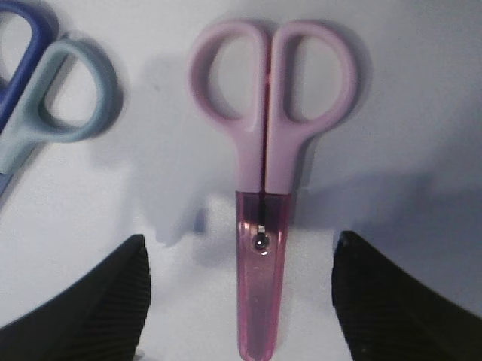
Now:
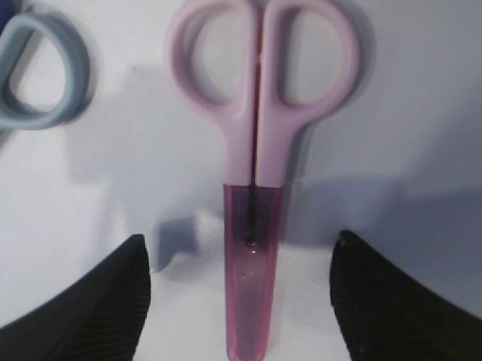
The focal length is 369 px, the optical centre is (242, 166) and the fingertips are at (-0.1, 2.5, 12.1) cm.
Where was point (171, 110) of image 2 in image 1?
[189, 126]
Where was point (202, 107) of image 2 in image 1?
[217, 122]
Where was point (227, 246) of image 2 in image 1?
[238, 247]
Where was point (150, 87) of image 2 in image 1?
[170, 105]
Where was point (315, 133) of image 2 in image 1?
[319, 144]
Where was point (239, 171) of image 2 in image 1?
[250, 179]
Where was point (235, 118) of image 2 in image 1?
[247, 131]
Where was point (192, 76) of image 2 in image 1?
[209, 95]
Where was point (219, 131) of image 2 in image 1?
[232, 144]
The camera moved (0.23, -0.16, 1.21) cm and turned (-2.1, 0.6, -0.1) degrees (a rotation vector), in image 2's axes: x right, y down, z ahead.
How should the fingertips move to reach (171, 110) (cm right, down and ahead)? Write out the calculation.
Match in image 1: (189, 126)
Lens distortion: small
With the camera's turn undone = (189, 126) rotated by (2.1, -0.6, 0.1) degrees = (185, 112)
Disparity in x = 185 − 171 = 14 px
Pixels from centre = 185 − 242 = -57 px
Depth = (focal length × move right − pixels from centre × move ahead) / disparity = (369 × 0.23 − (-57) × 1.21) / 14 = (84.87 − (-68.97)) / 14 = 153.84 / 14 = 11.0 cm
Right of the camera = (x − centre x) × depth / focal length = (171 − 242) × 11.0 / 369 = -2.1 cm
Down from the camera = (y − centre y) × depth / focal length = (110 − 166) × 11.0 / 369 = -1.7 cm
Offset = (right, down, depth) − fingertips = (-2.1, -1.7, 11.0) − (-0.1, 2.5, 12.1) = (-2.0, -4.2, -1.1) cm
Between the fingers? no
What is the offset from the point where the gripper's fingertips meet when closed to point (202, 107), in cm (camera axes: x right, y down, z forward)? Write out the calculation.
Match in image 1: (217, 122)
Lens distortion: small
With the camera's turn undone = (217, 122) rotated by (2.1, -0.6, 0.1) degrees = (213, 108)
Disparity in x = 213 − 202 = 11 px
Pixels from centre = 213 − 242 = -29 px
Depth = (focal length × move right − pixels from centre × move ahead) / disparity = (369 × 0.23 − (-29) × 1.21) / 11 = (84.87 − (-35.09)) / 11 = 119.96 / 11 = 10.9 cm
Right of the camera = (x − centre x) × depth / focal length = (202 − 242) × 10.9 / 369 = -1.2 cm
Down from the camera = (y − centre y) × depth / focal length = (107 − 166) × 10.9 / 369 = -1.7 cm
Offset = (right, down, depth) − fingertips = (-1.2, -1.7, 10.9) − (-0.1, 2.5, 12.1) = (-1.1, -4.2, -1.2) cm
Between the fingers? no
